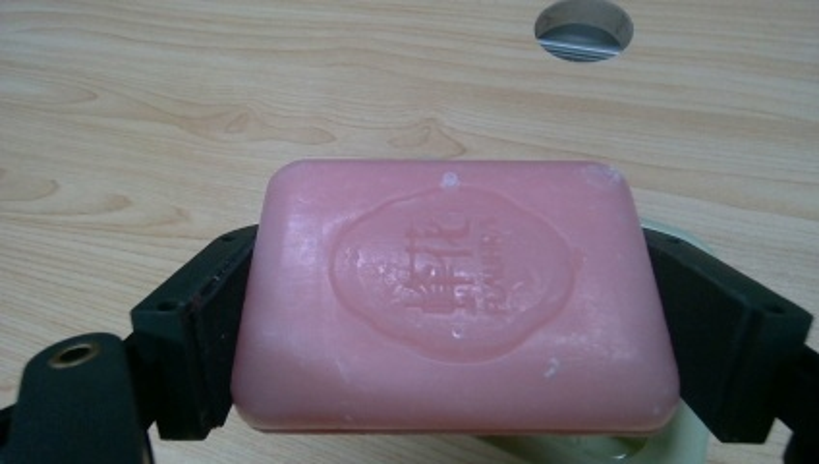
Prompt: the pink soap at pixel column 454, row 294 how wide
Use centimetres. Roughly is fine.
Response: 5 centimetres

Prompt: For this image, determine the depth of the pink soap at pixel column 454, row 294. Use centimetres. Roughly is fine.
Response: 7 centimetres

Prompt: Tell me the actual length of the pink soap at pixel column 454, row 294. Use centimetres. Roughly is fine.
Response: 8 centimetres

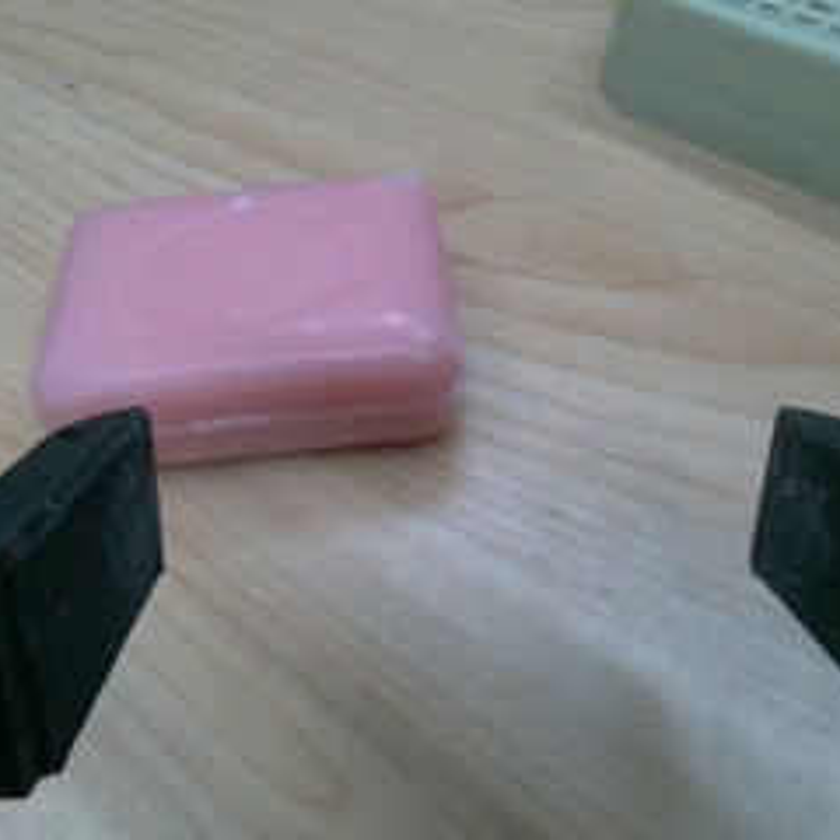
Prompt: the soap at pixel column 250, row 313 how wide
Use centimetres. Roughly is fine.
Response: 7 centimetres

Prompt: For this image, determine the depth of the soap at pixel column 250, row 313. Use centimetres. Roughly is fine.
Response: 14 centimetres

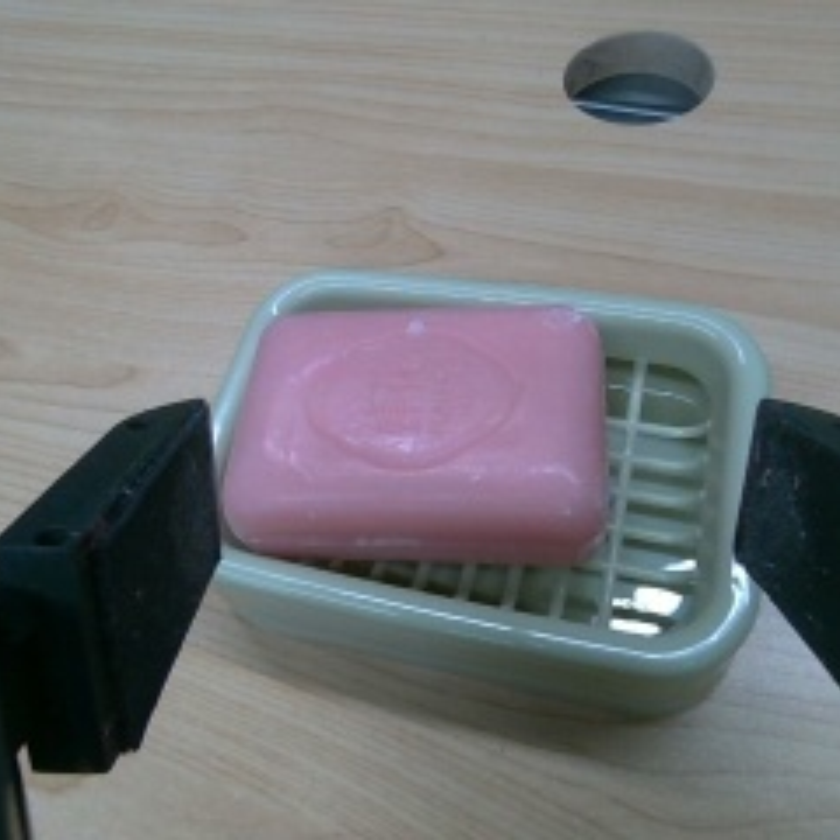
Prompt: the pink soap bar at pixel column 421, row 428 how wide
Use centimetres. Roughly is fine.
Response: 5 centimetres

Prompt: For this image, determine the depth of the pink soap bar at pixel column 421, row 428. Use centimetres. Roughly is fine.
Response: 15 centimetres

